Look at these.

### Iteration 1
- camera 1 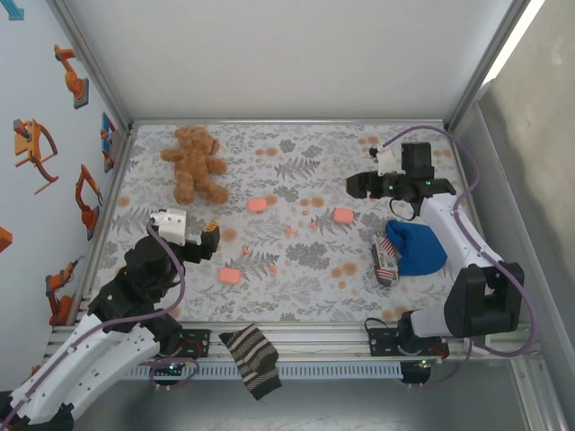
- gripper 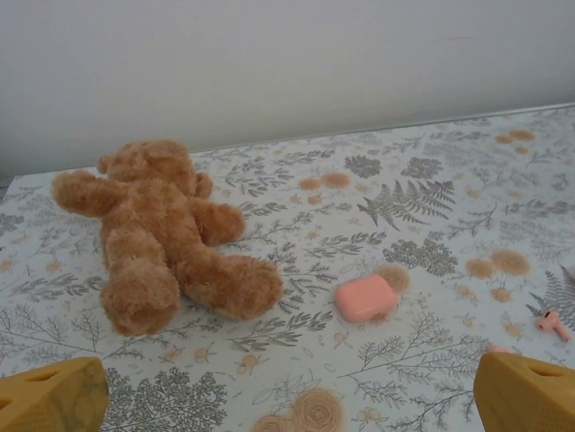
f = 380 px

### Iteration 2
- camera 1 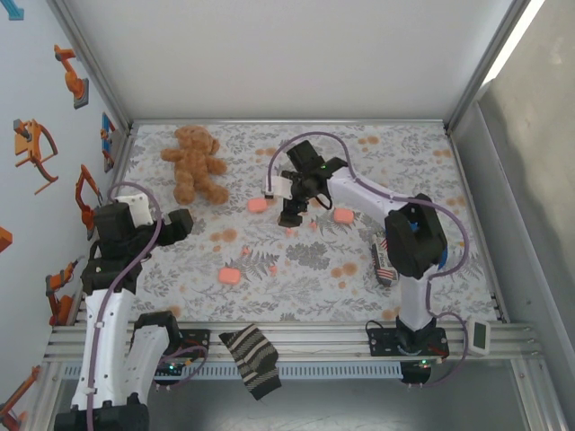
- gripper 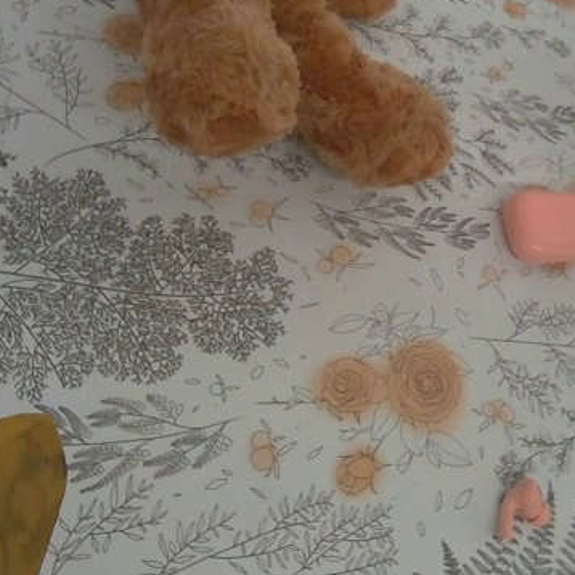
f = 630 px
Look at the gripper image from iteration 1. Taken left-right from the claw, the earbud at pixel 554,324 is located 26.3 centimetres right.
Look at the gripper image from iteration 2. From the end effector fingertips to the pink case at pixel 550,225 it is 29.9 centimetres.
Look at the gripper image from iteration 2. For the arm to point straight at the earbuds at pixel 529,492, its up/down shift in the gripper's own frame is 18.5 centimetres down.
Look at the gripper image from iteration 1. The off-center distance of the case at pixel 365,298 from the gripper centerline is 7.9 centimetres right.
